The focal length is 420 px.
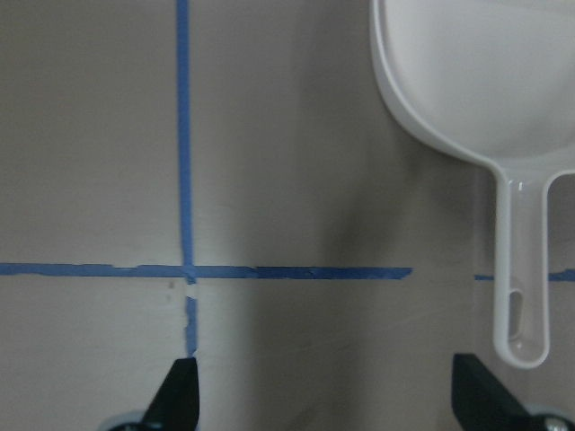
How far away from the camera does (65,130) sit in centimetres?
36.1

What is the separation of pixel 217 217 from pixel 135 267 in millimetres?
84

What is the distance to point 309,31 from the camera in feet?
1.19

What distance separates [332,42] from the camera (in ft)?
1.20

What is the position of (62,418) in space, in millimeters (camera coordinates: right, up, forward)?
(-205, -183, 370)

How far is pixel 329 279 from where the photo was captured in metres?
0.38

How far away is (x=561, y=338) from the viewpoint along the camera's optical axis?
1.310 feet

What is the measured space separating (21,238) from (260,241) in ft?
0.69

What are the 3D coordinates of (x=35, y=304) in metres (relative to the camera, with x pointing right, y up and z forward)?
(-0.224, -0.079, 0.363)

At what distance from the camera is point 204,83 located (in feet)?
1.19

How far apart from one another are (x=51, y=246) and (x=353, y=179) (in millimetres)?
273

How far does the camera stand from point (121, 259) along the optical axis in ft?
1.20

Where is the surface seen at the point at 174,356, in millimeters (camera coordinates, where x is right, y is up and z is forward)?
(-103, -125, 366)

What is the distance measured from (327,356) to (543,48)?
1.109ft

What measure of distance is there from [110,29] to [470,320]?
0.41 metres

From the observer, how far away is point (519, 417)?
0.10 m

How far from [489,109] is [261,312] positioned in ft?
0.90

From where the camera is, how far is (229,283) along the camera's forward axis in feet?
1.22
